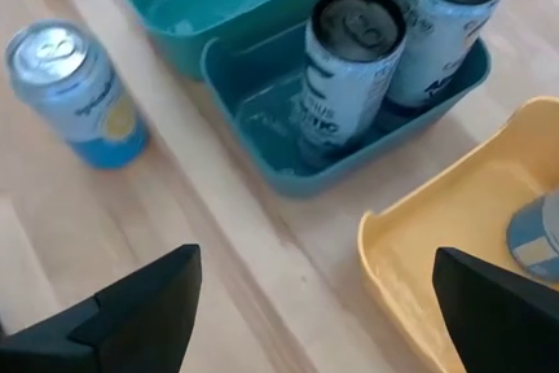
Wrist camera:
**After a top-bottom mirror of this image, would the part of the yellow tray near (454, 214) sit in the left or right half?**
Right.

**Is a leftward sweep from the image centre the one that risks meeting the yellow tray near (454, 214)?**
No.

